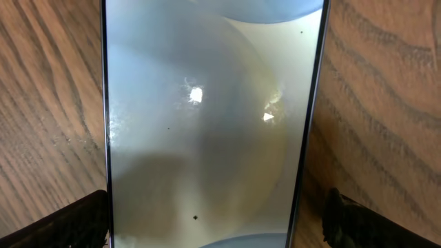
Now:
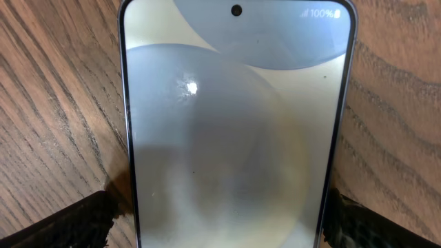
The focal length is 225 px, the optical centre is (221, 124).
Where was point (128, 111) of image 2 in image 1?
moved
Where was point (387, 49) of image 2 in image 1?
[373, 10]
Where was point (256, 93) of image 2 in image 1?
[241, 48]
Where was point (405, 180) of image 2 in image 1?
[392, 149]
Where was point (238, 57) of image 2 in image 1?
[223, 10]
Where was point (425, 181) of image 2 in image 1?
[413, 152]
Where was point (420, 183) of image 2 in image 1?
[408, 154]
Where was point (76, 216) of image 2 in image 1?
on the gripper
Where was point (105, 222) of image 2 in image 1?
on the gripper
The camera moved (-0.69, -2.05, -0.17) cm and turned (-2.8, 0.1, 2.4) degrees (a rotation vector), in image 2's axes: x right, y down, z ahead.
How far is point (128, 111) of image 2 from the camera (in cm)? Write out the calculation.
Same point in image 1: it moved, so can't triangulate
Depth by eye: about 8.5 cm
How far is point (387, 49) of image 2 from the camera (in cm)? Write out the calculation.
Same point in image 1: (373, 10)
Lens distortion: small
With the camera's turn undone = (373, 10) rotated by (2.8, -0.1, -2.4) degrees = (371, -11)
Parallax in y = -11 - 49 = -60 px
Pixels from centre = -11 - 124 = -135 px
Depth = (focal length * move down - pixels from centre * move ahead) / parallax = (225 * (-2.05) - (-135) * (-0.17)) / (-60) = (-461.25 - 22.95) / (-60) = -484.2 / (-60) = 8.1 cm
